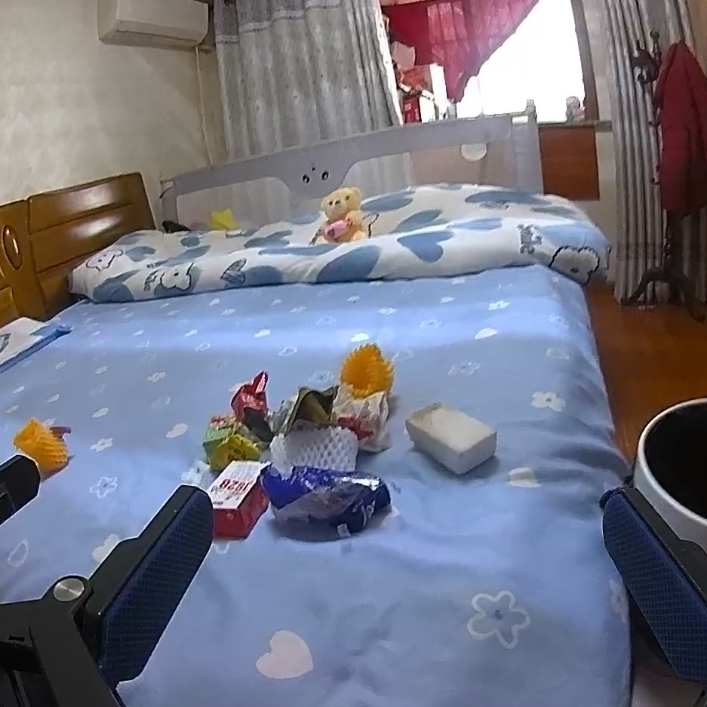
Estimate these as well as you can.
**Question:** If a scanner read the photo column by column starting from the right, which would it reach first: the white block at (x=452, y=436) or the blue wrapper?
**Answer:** The white block

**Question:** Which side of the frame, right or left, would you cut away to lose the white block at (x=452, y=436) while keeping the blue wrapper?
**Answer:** Right

